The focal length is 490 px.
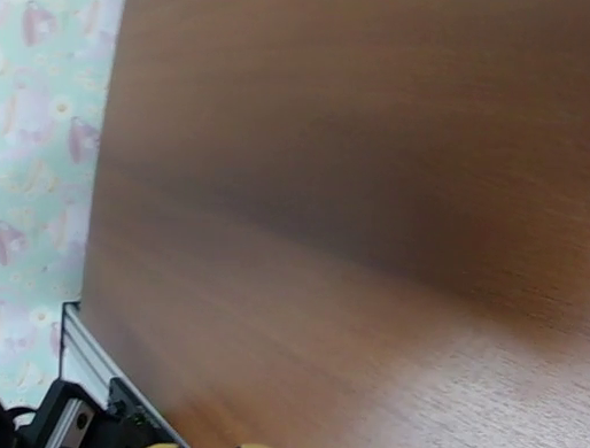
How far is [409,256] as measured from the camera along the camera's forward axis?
10.52 inches

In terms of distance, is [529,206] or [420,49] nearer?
[529,206]

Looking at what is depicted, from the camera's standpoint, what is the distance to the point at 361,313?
0.290 meters

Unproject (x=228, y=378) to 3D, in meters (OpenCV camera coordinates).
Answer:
(-0.052, 0.127, 0.382)

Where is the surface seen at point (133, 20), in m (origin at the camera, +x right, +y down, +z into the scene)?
(-0.199, -0.260, 0.553)

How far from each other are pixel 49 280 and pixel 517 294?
663 millimetres

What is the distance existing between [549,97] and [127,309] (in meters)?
0.476

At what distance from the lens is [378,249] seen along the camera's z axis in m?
0.284

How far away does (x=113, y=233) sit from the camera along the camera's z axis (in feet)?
1.848

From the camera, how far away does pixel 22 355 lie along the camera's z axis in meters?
0.666

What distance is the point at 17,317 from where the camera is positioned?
648 mm

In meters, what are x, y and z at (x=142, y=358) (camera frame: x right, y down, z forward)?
(-0.161, 0.147, 0.493)

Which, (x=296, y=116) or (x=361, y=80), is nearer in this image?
(x=361, y=80)

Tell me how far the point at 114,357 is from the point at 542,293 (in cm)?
50.1

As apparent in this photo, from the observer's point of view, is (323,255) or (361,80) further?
(323,255)

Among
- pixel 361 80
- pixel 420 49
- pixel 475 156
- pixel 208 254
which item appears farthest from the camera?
pixel 208 254

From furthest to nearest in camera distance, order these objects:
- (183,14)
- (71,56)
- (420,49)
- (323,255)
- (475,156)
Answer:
(71,56) > (183,14) > (323,255) > (420,49) > (475,156)

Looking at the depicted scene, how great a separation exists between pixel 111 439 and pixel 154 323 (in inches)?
13.69

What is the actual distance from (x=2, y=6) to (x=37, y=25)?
6.0 cm

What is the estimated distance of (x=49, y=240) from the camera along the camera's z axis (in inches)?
25.85

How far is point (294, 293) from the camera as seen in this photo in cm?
33.3

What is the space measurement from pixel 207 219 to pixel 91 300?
11.94 inches

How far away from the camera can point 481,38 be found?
232mm
